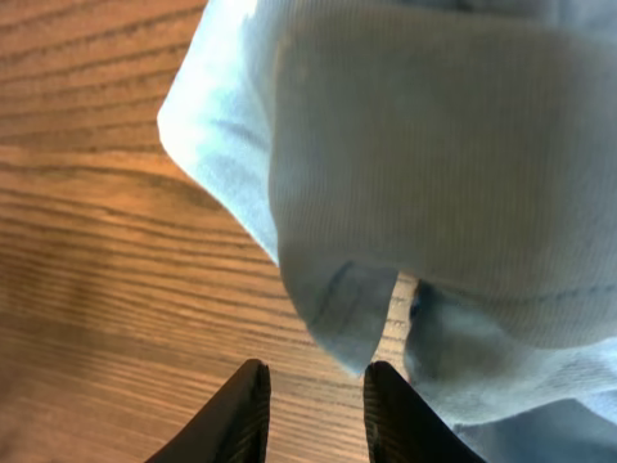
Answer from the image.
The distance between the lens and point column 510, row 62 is 8.6 cm.
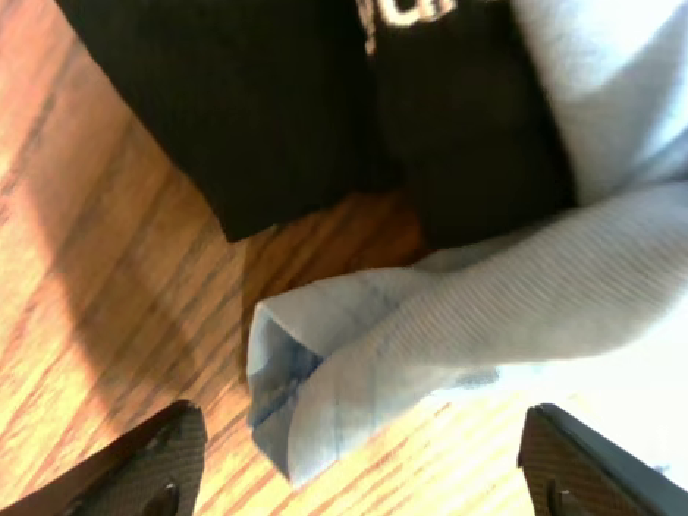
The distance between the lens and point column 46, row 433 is 10.7 cm.
